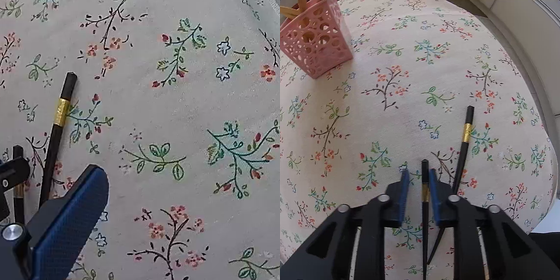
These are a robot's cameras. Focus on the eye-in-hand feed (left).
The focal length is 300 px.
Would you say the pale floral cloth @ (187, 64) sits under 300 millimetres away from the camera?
Yes.

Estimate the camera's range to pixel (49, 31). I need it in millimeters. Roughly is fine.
About 253 millimetres.

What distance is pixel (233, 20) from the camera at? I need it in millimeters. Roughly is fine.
About 193 millimetres.

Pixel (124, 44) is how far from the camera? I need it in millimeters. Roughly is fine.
About 222 millimetres.

